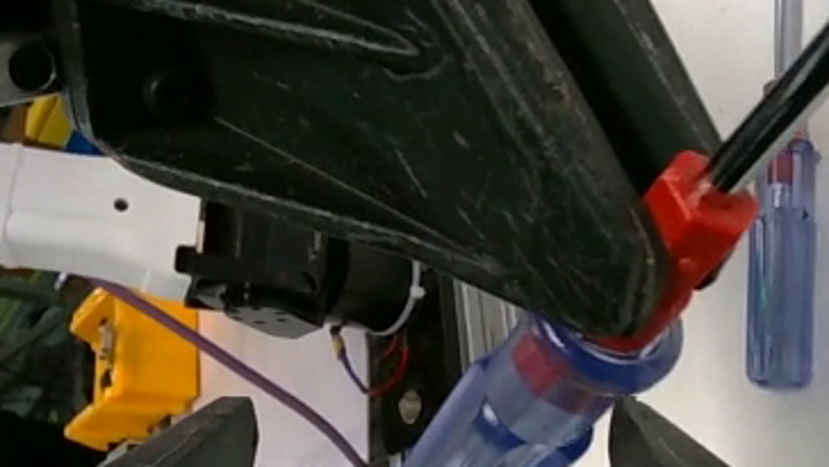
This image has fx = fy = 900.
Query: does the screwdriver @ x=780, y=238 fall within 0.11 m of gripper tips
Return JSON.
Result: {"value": false}
